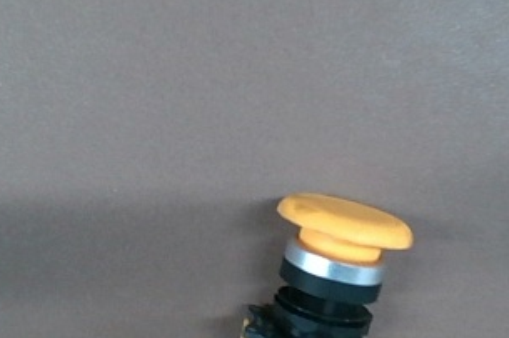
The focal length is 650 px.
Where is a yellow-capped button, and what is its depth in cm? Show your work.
Pixel: (344, 230)
Edges: (281, 215), (410, 247)
Apparent size = √((410 − 281)² + (247 − 215)²) = 133 px
True size ≈ 3.7 cm
Depth = focal length × true size ÷ apparent size = 650 × 3.7 ÷ 133 = 18.1 cm
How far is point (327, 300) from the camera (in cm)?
18.0
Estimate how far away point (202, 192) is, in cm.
20.4
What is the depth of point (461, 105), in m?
0.20
